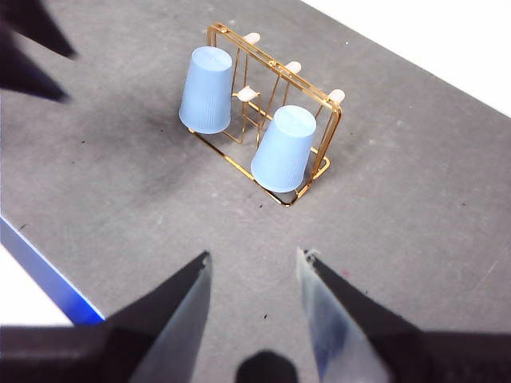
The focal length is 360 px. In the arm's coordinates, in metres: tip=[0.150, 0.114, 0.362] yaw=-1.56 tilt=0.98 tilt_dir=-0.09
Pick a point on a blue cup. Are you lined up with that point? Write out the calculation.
Blue cup: pixel (204, 111)
Where the gripper would land, going straight down: (208, 381)
Error right in the image ≈ -0.043 m
Error up in the image ≈ 0.332 m
Image right, in the arm's axes = (cos(yaw), sin(yaw)) = (cos(-1.56), sin(-1.56)) = (0.011, -1.000)
Image up, in the arm's axes = (-sin(yaw), cos(yaw)) = (1.000, 0.011)
Move = error right × image right + error up × image up = -0.043 × (0.011, -1.000) + 0.332 × (1.000, 0.011) = (0.332, 0.047) m
Goal = tip + move = (0.150, 0.114) + (0.332, 0.047) = (0.482, 0.161) m
Distance to move = √(0.332² + 0.047²) = 0.335 m
Lined up (within 0.02 m)? 0.335 ≥ 0.02, so no
